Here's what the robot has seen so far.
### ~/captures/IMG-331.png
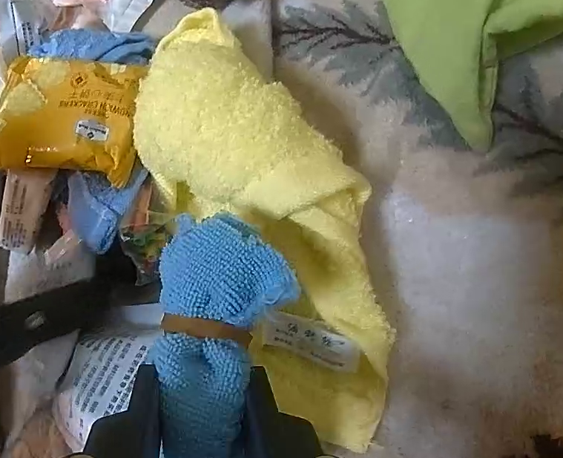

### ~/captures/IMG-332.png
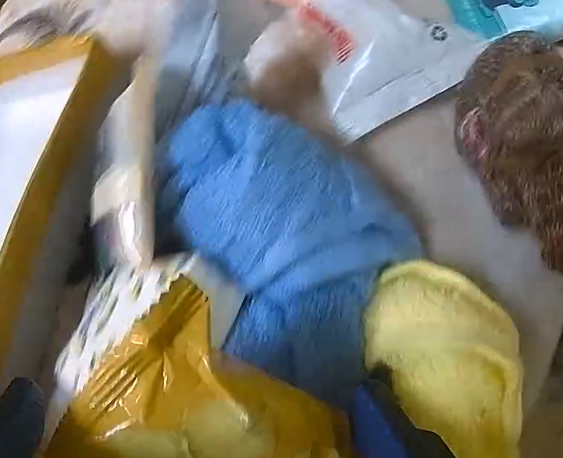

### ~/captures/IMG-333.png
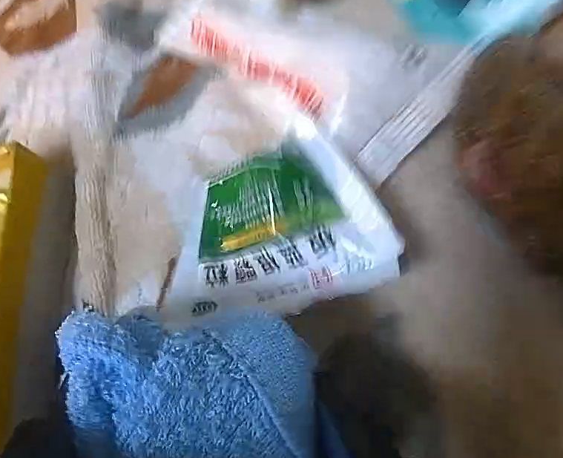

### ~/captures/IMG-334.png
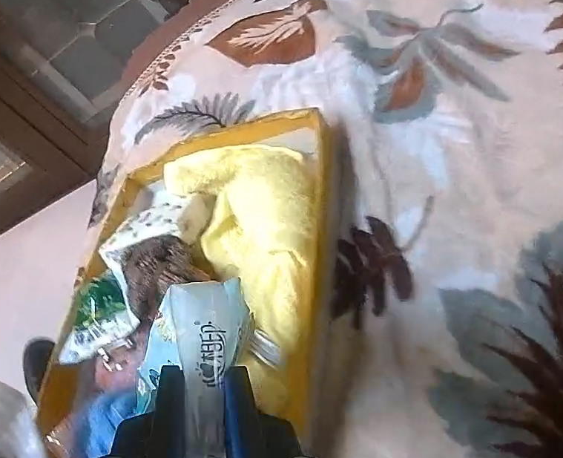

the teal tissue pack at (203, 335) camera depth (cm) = 11.9
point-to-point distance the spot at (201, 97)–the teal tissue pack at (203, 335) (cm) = 37.8
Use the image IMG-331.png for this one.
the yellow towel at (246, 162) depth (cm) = 13.9
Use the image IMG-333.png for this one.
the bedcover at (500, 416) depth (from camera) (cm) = 11.5
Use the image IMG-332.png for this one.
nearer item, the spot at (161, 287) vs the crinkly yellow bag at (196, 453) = crinkly yellow bag at (196, 453)
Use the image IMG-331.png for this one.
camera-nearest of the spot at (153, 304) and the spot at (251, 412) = spot at (251, 412)
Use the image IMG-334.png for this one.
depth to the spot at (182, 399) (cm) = 9.9
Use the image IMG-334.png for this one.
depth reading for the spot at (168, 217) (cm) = 31.0
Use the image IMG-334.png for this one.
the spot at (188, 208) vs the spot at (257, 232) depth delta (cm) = 6.6
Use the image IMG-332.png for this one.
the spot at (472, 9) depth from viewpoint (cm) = 16.9
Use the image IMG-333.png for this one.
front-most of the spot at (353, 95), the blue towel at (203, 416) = blue towel at (203, 416)
